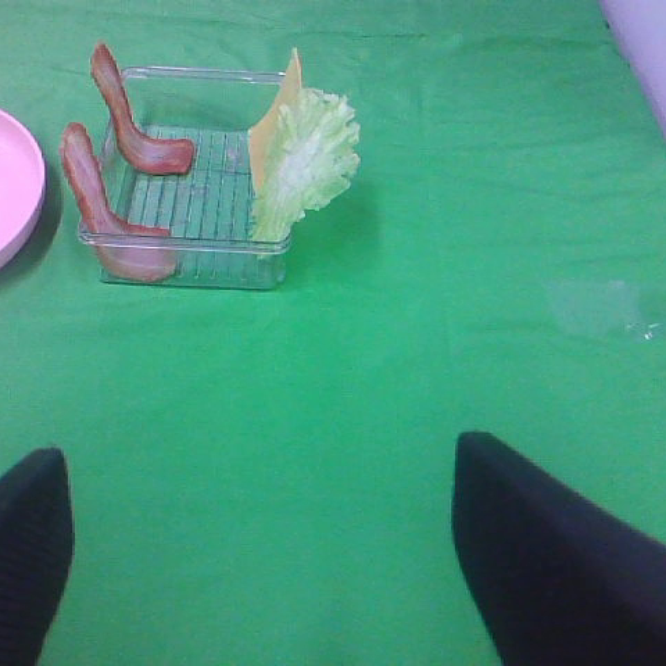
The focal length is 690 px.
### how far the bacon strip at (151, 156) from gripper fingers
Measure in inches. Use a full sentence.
Right now, the bacon strip at (151, 156) is 17.5 in from the gripper tips.

